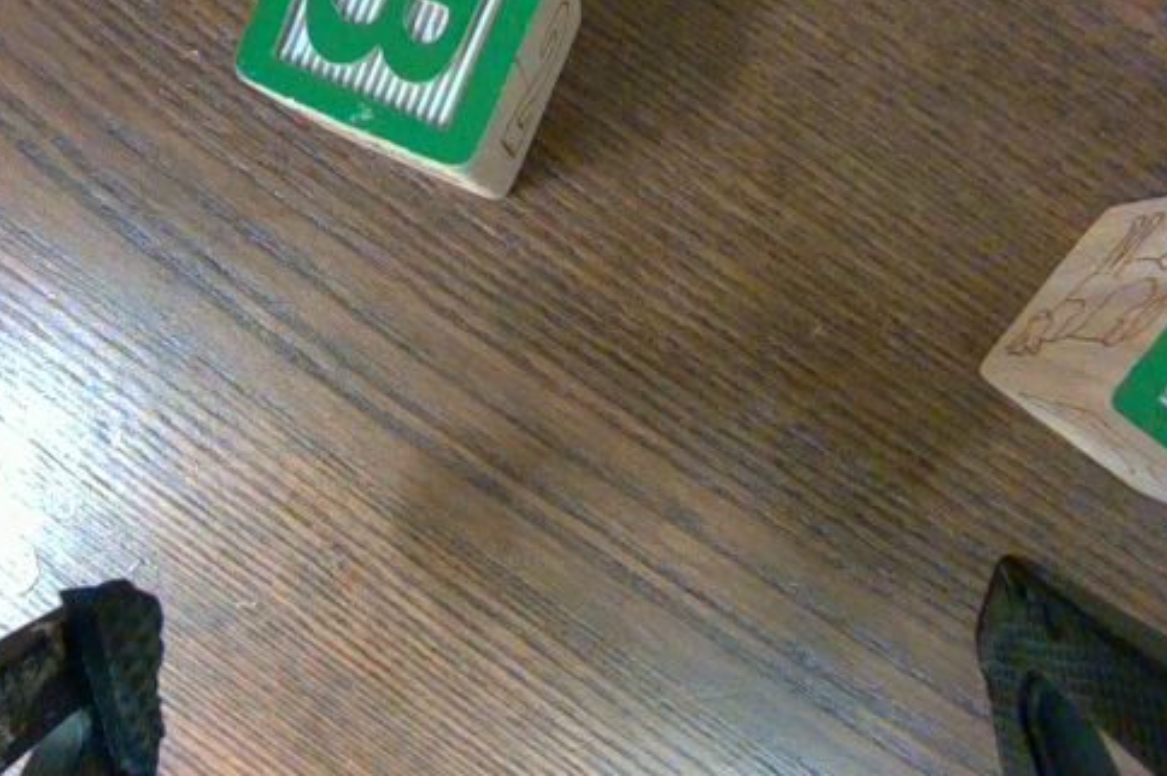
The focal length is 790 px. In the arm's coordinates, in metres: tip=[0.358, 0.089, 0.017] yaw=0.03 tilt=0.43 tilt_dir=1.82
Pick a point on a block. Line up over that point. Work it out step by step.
Block: pixel (418, 15)
Where the gripper would land: (559, 553)
Error right in the picture ~ -0.015 m
Error up in the picture ~ 0.071 m
Picture right, in the arm's axes = (cos(yaw), sin(yaw)) = (cos(0.03), sin(0.03)) = (1.000, 0.030)
Picture up, in the arm's axes = (-sin(yaw), cos(yaw)) = (-0.030, 1.000)
Move = error right * picture right + error up * picture up = -0.015 * (1.000, 0.030) + 0.071 * (-0.030, 1.000) = (-0.017, 0.071) m
New position = tip + move = (0.358, 0.089) + (-0.017, 0.071) = (0.341, 0.160) m
Length of the move = sqrt((-0.017)**2 + 0.071**2) = 0.073 m
Lined up before the move (within 0.02 m)? 0.073 >= 0.02, so no
